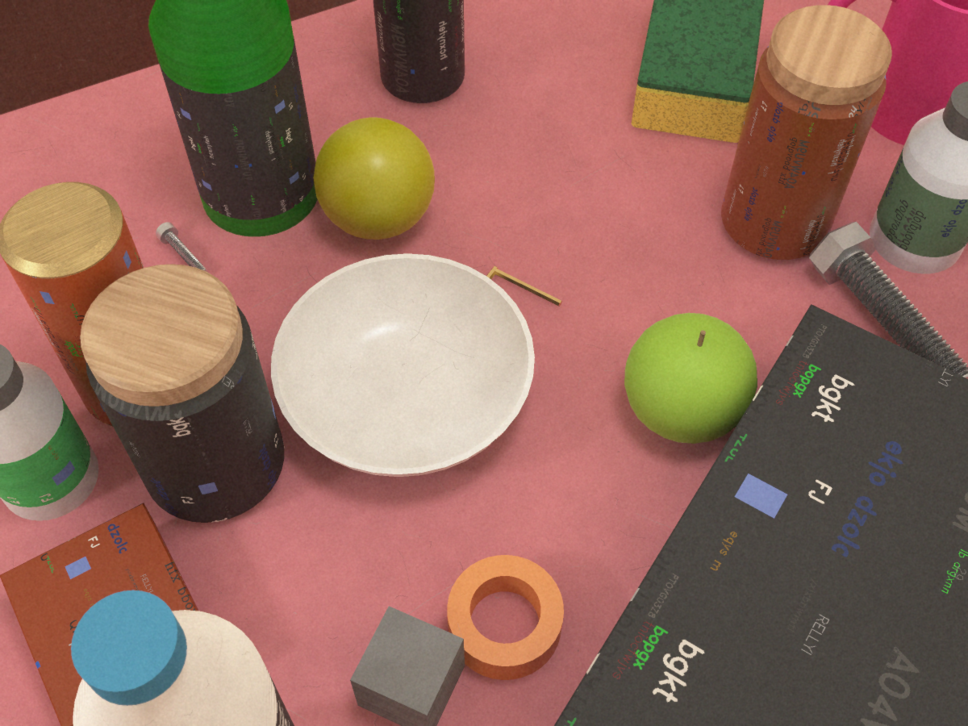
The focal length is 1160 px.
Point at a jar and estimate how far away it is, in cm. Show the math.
Location: (184, 390)
Edge pixels: (115, 430), (257, 355)
Apparent size = √((257 - 115)² + (430 - 355)²) = 161 px
Physical size ≈ 6.9 cm
Depth = focal length · physical size / apparent size = 1160 · 6.9 / 161 = 49.7 cm
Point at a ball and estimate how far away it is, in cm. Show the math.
Location: (373, 178)
Edge pixels: (374, 118), (374, 239)
Apparent size = 239 - 118 = 121 px
Physical size ≈ 6.5 cm
Depth = focal length · physical size / apparent size = 1160 · 6.5 / 121 = 62.3 cm
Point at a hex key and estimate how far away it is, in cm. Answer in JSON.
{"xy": [523, 285], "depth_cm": 64.2}
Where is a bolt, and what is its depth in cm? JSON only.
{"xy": [880, 294], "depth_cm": 61.4}
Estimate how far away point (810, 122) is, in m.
0.561
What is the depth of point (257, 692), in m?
0.379
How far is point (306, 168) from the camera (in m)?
0.648
